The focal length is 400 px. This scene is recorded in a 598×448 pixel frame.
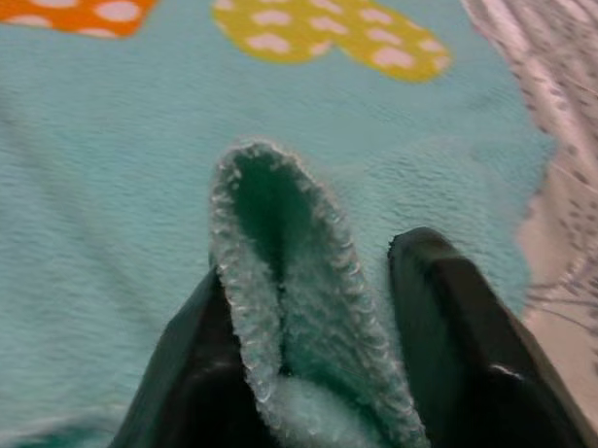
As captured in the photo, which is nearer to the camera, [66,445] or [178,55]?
[66,445]

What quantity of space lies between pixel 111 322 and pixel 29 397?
1.9 centimetres

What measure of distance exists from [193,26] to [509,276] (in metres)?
0.159

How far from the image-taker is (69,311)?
86 mm

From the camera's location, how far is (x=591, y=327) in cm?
11.7

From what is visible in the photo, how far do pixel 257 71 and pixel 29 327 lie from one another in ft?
0.391

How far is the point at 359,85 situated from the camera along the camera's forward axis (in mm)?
168

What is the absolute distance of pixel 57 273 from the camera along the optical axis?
0.090m

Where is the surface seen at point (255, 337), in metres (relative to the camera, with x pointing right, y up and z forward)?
(-0.007, -0.018, 0.063)

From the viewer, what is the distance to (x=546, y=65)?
238 millimetres

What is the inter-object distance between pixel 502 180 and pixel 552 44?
0.185m

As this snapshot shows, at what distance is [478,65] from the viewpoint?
21.1 centimetres

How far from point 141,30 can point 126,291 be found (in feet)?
0.402

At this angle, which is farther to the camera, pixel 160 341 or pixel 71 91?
pixel 71 91

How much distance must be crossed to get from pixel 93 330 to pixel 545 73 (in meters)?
0.260

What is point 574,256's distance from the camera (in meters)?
0.133

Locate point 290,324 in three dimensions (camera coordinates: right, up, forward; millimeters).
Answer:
(-2, -19, 75)

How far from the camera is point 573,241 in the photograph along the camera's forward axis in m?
0.137

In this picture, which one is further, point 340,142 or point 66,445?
point 340,142

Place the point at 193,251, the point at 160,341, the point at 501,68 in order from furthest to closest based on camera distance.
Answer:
the point at 501,68 → the point at 193,251 → the point at 160,341

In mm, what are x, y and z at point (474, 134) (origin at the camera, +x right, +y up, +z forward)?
(70, 36, 158)

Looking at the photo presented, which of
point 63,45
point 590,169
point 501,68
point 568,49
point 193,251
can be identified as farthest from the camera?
point 568,49

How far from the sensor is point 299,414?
62mm
